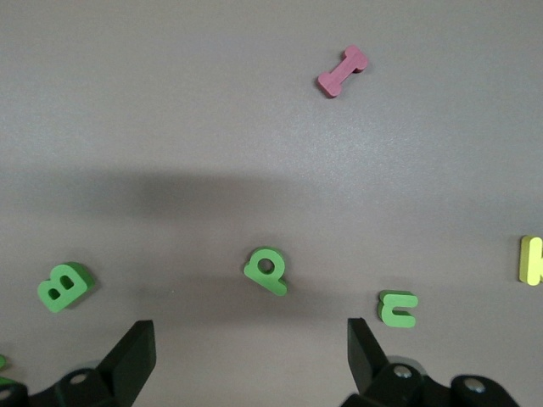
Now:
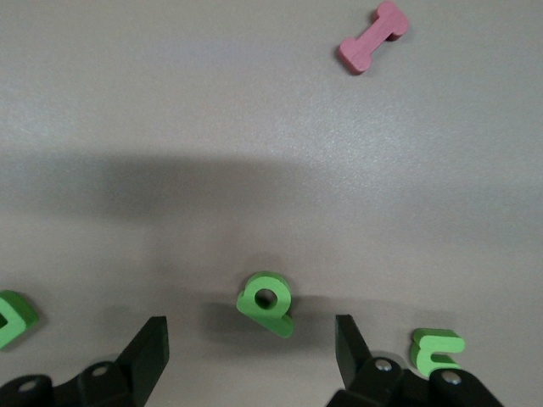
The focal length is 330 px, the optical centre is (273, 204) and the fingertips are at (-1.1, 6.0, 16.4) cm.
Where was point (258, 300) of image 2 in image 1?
[260, 267]
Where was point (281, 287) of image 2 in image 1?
[277, 258]
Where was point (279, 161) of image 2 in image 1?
[275, 163]
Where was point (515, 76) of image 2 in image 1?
[450, 98]
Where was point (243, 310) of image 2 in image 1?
[249, 275]
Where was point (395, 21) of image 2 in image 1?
[358, 59]
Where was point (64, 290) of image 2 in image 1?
[112, 264]
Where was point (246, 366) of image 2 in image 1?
[250, 319]
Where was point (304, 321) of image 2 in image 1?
[295, 284]
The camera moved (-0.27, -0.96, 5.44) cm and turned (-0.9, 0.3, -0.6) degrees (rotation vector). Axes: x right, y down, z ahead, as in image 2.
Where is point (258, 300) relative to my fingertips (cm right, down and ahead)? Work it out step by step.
Match in image 1: (260, 267)
Lens distortion: small
With the camera's turn undone = (260, 267) rotated by (0.9, -0.3, 0.6) degrees = (258, 262)
Parallax in y = 262 - 300 = -38 px
Pixels from centre = 262 - 204 = 58 px
Depth = (focal length * move down - pixels from centre * move ahead) / parallax = (330 * (-0.96) - 58 * 5.44) / (-38) = (-316.8 - 315.52) / (-38) = -632.32 / (-38) = 16.6 cm
Right of the camera = (x - centre x) * depth / focal length = (258 - 273) * 16.6 / 330 = -0.8 cm
Down from the camera = (y - centre y) * depth / focal length = (300 - 204) * 16.6 / 330 = 4.8 cm
Offset = (right, down, depth) - fingertips = (-0.8, 4.8, 16.6) - (-1.1, 6.0, 16.4) = (0.3, -1.2, 0.2) cm
Would closing now pinch that exact spot? maybe
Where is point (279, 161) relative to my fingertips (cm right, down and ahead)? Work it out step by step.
Match in image 1: (275, 163)
Lens distortion: small
With the camera's turn undone = (275, 163) rotated by (0.9, -0.3, 0.6) degrees = (274, 158)
Parallax in x = 274 - 279 = -5 px, too small to triangulate
Depth by eye ≈ 16.2 cm
Right of the camera = (x - centre x) * depth / focal length = (279 - 273) * 16.2 / 330 = 0.3 cm
Down from the camera = (y - centre y) * depth / focal length = (161 - 204) * 16.2 / 330 = -2.1 cm
Offset = (right, down, depth) - fingertips = (0.3, -2.1, 16.2) - (-1.1, 6.0, 16.4) = (1.4, -8.1, -0.2) cm
Would closing now pinch that exact spot? no
